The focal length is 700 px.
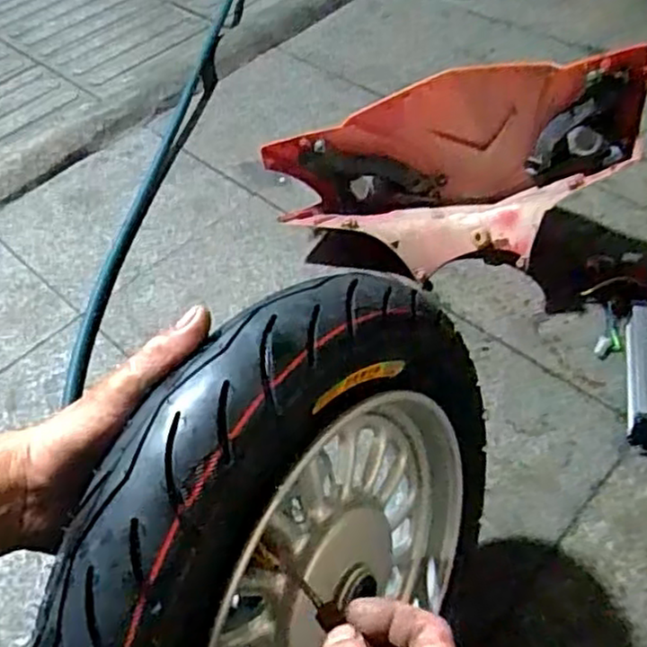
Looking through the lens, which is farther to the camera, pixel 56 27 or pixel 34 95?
pixel 56 27

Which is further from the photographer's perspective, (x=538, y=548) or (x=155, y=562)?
(x=538, y=548)

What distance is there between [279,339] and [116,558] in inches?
4.97

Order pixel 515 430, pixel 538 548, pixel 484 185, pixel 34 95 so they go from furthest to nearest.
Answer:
pixel 34 95 > pixel 484 185 > pixel 515 430 > pixel 538 548

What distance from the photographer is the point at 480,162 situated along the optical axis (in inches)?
35.28

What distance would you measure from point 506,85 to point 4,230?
0.70 metres

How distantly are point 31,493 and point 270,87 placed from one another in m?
0.97

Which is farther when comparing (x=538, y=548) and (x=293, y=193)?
(x=293, y=193)

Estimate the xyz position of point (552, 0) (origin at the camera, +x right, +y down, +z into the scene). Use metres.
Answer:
(0.429, -0.606, 1.299)

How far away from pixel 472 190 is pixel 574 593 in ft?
1.67

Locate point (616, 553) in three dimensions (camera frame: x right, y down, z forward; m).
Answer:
(0.267, 0.210, 0.646)

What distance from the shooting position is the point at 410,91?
2.712 feet

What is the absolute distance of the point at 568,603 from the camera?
626 mm

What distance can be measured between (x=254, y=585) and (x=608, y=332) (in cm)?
54.4

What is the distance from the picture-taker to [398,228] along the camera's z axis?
0.88 meters

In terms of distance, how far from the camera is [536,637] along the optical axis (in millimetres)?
613

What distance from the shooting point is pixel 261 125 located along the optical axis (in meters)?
1.11

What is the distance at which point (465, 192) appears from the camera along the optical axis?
3.036 ft

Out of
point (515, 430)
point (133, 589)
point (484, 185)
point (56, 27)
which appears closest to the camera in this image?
point (133, 589)

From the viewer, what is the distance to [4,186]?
1.01 m

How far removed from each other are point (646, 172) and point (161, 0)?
1013 mm

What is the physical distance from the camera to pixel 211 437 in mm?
324

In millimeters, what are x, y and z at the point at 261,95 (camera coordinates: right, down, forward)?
(-105, -383, 1170)
